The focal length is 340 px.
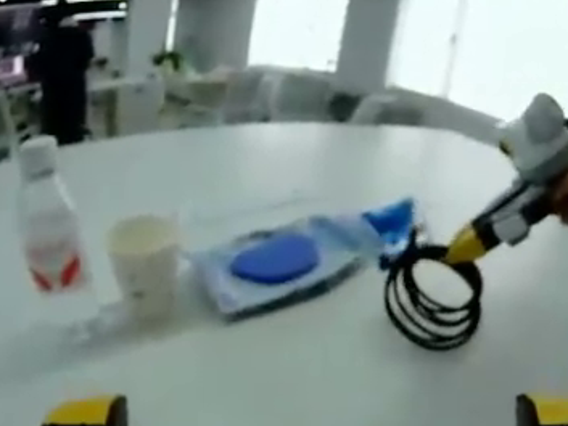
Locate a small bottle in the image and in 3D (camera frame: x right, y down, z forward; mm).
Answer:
[47, 224], at (-175, 2, 208)

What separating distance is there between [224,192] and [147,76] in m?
3.043

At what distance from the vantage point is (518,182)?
0.983 ft

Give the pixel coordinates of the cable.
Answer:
(430,303)

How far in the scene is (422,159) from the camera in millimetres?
1004

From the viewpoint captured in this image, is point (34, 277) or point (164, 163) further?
point (164, 163)

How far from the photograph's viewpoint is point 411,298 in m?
0.312

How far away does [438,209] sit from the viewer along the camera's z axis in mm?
626

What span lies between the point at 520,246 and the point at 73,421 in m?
0.676

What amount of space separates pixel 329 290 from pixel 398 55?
112.91 inches

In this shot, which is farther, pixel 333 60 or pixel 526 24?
pixel 333 60

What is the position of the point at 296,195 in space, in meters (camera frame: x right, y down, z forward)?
(0.022, -0.031, 0.600)

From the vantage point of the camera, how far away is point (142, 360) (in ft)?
0.819

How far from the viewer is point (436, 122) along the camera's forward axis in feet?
8.136

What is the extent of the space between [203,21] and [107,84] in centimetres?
339.4

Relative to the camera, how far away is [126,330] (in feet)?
0.912

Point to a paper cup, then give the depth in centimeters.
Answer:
[148, 264], 26.2 centimeters

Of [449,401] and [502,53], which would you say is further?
[502,53]

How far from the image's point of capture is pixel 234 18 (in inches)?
174.93

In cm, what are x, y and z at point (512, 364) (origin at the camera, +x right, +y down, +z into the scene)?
(23.3, 15.0, 26.7)
